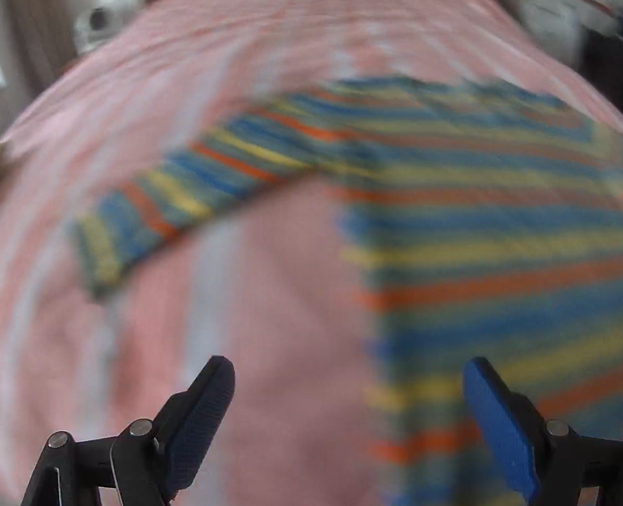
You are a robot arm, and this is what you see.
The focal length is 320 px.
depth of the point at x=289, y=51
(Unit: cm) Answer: 49.0 cm.
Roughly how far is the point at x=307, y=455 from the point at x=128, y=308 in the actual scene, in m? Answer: 0.160 m.
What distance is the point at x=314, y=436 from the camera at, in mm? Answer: 156 mm.
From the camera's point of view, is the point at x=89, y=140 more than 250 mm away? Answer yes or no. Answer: Yes.
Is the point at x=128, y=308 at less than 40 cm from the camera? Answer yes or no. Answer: Yes.
